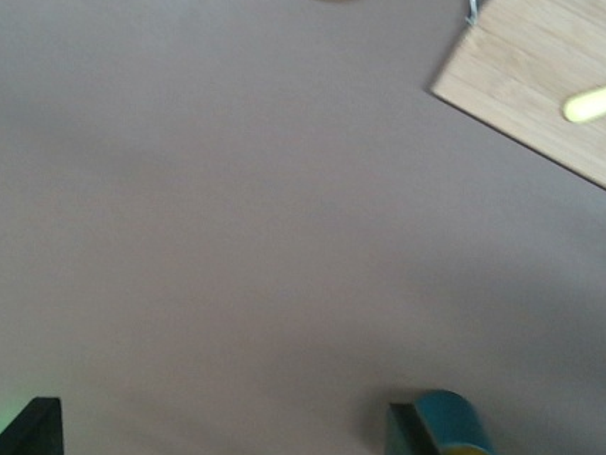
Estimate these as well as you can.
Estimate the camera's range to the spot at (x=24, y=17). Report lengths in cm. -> 51.4 cm
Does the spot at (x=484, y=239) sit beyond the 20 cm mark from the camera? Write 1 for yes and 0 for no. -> 1
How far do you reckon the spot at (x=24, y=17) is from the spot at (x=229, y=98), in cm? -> 21.8 cm
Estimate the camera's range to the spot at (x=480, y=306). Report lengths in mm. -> 551 mm
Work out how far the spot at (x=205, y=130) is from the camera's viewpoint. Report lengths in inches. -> 20.8 in
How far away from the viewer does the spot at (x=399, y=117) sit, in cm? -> 51.5 cm
